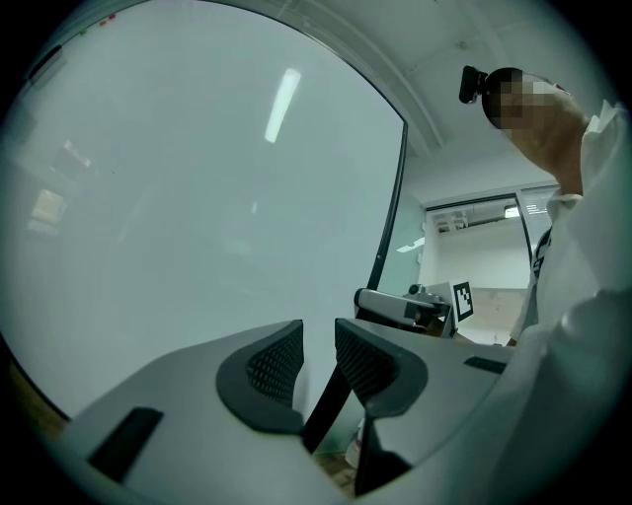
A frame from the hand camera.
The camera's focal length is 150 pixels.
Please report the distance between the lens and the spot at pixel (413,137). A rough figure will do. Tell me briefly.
139 centimeters or so.
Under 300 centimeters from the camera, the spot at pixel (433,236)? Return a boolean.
True
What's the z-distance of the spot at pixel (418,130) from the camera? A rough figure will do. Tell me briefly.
About 130 centimeters.
